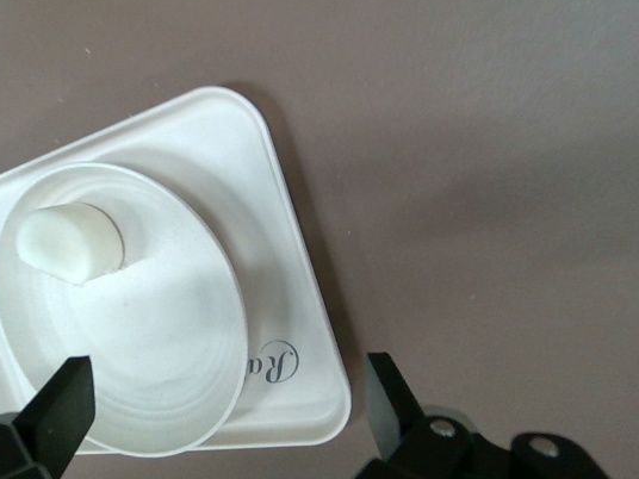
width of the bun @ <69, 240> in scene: 6.5 cm
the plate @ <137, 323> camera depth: 32.3 cm
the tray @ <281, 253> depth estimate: 27.3 cm
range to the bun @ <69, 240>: 29.2 cm
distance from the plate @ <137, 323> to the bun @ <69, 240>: 7.7 cm
